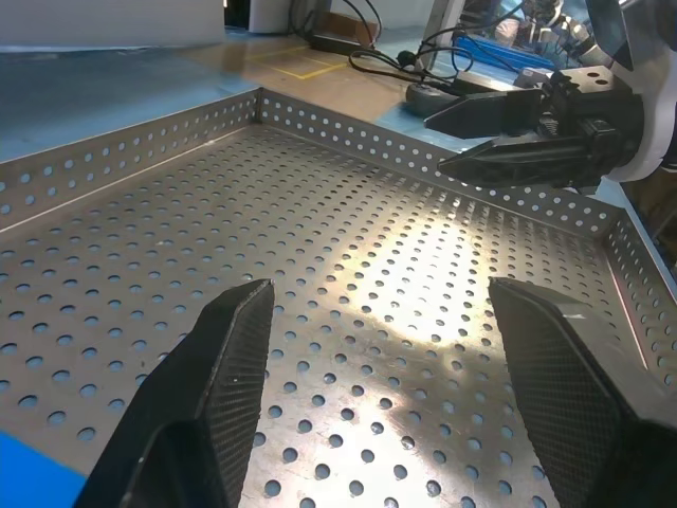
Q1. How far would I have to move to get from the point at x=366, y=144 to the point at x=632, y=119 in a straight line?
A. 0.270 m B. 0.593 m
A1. A. 0.270 m

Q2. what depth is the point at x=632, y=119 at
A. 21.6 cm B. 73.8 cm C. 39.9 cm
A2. A. 21.6 cm

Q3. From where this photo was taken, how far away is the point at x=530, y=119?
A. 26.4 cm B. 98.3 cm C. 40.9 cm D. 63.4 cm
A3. A. 26.4 cm

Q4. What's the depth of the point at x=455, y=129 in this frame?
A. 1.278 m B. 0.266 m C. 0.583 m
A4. B. 0.266 m

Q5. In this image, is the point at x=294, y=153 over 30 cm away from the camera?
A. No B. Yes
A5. B. Yes

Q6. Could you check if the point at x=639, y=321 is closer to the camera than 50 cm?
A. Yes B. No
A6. A. Yes

